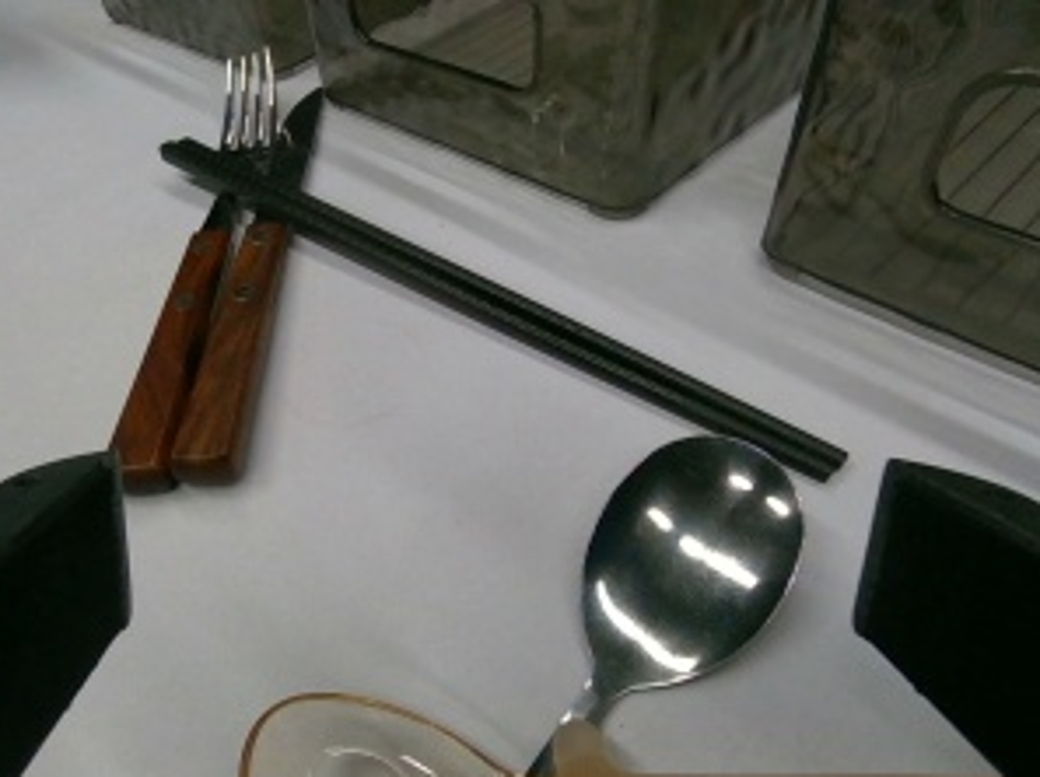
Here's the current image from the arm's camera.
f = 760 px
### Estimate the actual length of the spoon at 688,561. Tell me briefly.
Around 5.3 cm long.

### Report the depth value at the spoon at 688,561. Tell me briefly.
The spoon at 688,561 sits about 14.1 cm away.

